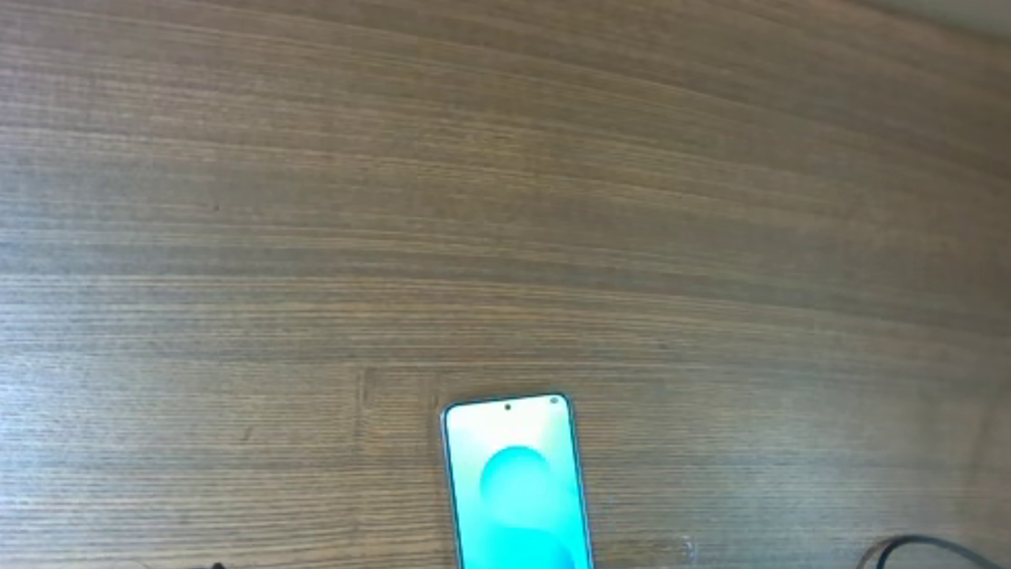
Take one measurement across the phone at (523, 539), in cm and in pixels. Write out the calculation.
Actual size: about 7.0 cm
Edges: (457, 548), (588, 532)
Size in pixels = sqrt((588 - 457)^2 + (548 - 532)^2) = 132 px
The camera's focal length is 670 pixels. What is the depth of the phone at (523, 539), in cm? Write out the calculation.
Distance from the camera = focal length * actual size / size in pixels = 670 * 7.0 / 132 = 35.5 cm
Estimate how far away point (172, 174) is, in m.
0.32
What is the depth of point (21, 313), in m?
0.29
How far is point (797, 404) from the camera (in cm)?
41.9
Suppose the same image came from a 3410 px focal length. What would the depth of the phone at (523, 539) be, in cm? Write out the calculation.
Distance from the camera = focal length * actual size / size in pixels = 3410 * 7.0 / 132 = 180.8 cm
